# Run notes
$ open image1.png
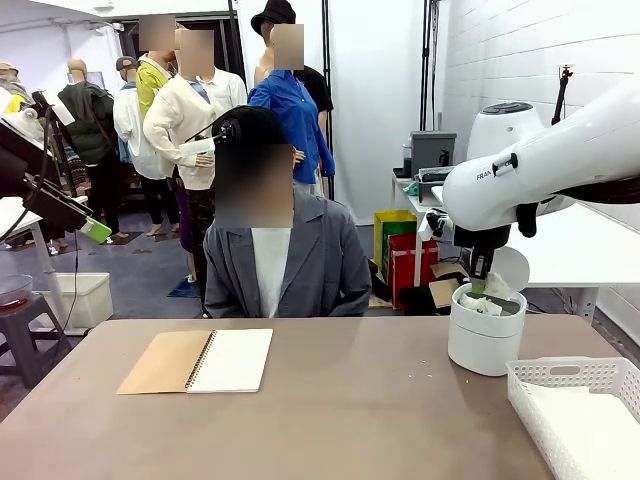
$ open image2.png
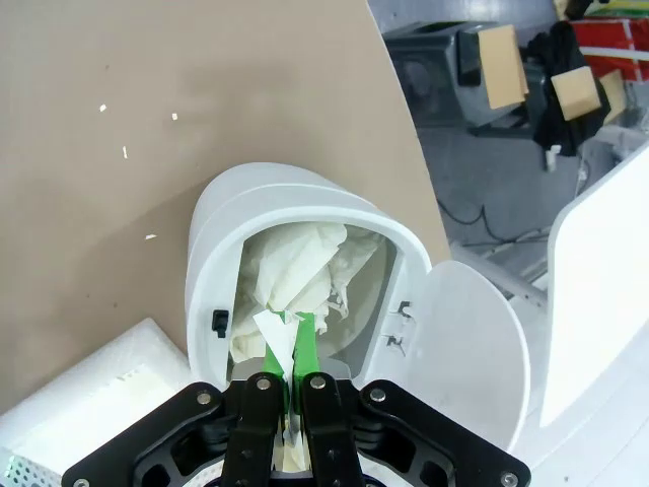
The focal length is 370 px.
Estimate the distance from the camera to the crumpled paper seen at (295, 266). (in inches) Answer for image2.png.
7.0
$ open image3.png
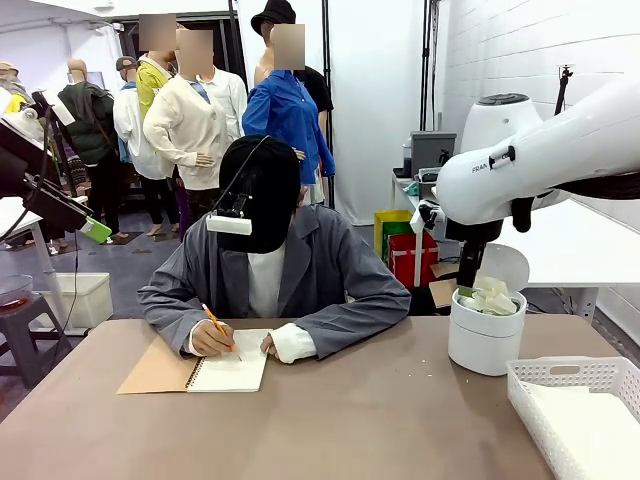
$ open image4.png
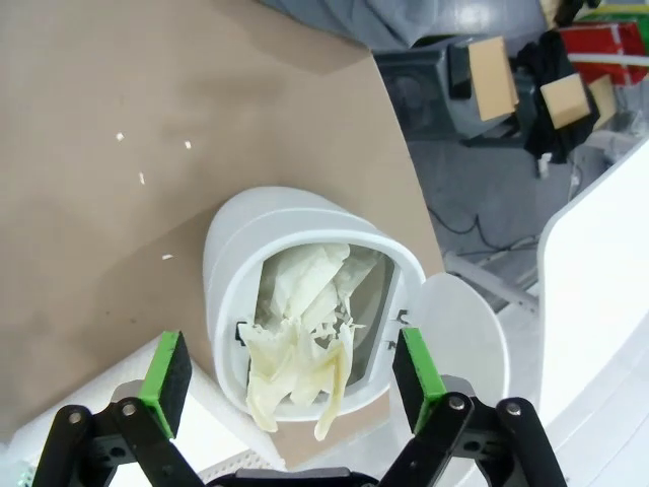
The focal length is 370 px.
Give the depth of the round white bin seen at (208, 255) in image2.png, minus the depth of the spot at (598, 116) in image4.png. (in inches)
-32.8
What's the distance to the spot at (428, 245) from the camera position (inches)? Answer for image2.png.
14.3
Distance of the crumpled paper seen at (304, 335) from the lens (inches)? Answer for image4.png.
7.5
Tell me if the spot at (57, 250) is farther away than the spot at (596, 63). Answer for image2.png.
No.
